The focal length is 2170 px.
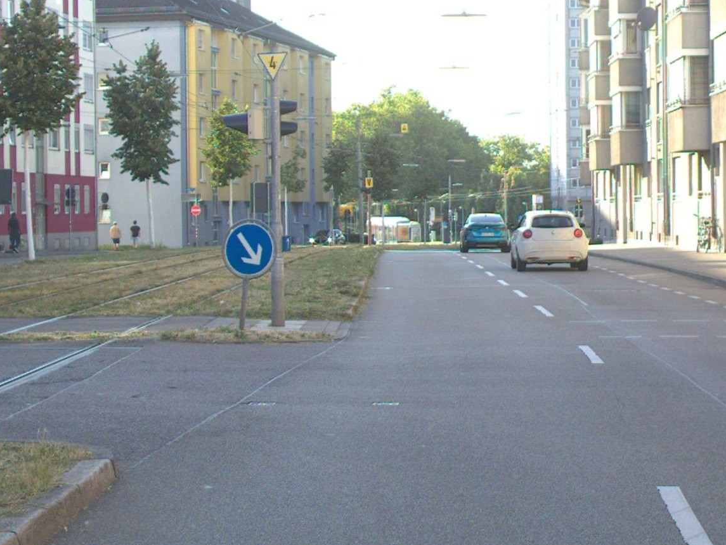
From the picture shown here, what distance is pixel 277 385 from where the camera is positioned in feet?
59.8

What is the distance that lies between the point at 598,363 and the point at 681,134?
5619cm

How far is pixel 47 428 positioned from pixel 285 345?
922 cm

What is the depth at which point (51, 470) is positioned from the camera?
11.2 m

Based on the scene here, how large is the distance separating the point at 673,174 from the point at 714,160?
11544 millimetres

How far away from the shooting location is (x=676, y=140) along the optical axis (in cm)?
7647

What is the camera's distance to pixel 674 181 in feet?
253

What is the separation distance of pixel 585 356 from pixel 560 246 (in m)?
28.7

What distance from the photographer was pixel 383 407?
53.4 feet

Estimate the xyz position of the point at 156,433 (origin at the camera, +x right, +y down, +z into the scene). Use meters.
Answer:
(-1.34, 1.04, 14.22)

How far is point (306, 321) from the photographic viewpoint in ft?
93.1

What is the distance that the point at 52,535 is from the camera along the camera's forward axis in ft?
31.4

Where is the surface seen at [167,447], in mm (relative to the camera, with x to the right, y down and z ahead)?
(-1197, 1067, 13404)

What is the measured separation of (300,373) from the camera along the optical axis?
19.5 meters

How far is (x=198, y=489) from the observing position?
38.0 ft

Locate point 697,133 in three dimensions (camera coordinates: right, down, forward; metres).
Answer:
(9.92, -4.10, 64.21)

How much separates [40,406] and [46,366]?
163 inches
